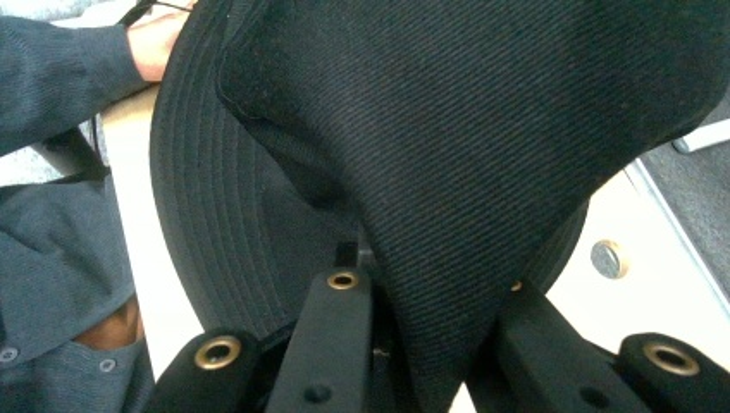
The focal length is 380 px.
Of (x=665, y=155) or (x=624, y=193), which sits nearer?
(x=624, y=193)

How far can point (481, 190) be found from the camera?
0.213 ft

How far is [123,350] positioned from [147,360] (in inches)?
1.23

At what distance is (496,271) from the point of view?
6.6 centimetres

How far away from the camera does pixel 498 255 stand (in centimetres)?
6.5

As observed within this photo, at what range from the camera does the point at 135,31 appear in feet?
1.311

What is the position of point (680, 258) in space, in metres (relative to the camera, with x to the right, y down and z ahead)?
(0.400, 0.067, 0.469)

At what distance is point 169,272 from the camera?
1.322ft

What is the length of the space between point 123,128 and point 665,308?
0.689 m

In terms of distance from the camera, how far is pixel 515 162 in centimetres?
6.4

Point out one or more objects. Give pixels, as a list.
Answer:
- fabric (481, 155)

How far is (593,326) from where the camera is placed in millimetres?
430

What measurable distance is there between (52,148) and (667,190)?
1606mm

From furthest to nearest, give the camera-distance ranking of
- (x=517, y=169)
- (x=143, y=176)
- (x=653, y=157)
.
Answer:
(x=653, y=157) → (x=143, y=176) → (x=517, y=169)

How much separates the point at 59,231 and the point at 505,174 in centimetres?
50.5

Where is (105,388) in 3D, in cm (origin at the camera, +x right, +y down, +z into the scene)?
(-24.9, 17.6, 35.8)

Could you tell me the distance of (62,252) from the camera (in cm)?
39.1

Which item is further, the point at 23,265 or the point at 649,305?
the point at 649,305
